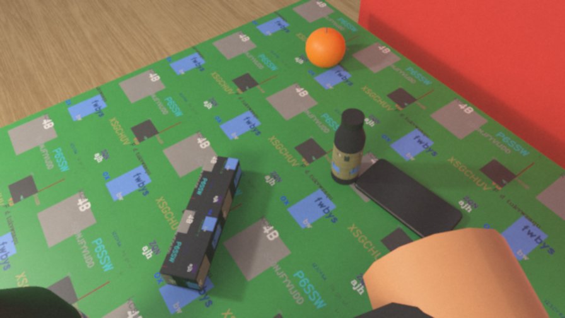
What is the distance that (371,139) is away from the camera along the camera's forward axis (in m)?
0.66

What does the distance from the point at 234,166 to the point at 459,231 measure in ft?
1.33

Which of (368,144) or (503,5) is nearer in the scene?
(368,144)

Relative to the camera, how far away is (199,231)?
52.4 cm

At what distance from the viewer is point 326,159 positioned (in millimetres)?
639

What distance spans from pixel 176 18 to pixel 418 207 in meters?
2.11

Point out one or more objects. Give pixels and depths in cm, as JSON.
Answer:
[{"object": "phone", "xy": [407, 200], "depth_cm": 57.9}, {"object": "box", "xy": [202, 224], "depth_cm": 53.1}, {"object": "bottle", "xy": [348, 147], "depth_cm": 53.7}]

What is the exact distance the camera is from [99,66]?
2.08 metres

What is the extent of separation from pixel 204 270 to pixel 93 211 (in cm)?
20.9

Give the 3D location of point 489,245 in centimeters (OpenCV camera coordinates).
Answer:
(11.0, 4.6, 21.4)

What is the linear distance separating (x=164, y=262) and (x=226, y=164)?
16.3 centimetres

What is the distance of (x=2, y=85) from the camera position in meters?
2.02

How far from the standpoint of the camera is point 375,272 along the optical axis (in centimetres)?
23.1

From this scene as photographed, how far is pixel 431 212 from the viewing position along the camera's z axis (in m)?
0.56

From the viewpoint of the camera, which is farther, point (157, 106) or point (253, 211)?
point (157, 106)

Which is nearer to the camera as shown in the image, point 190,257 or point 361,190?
point 190,257

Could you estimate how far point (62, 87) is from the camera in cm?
199.3

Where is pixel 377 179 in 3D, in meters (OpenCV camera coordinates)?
(0.142, 0.031, 0.602)
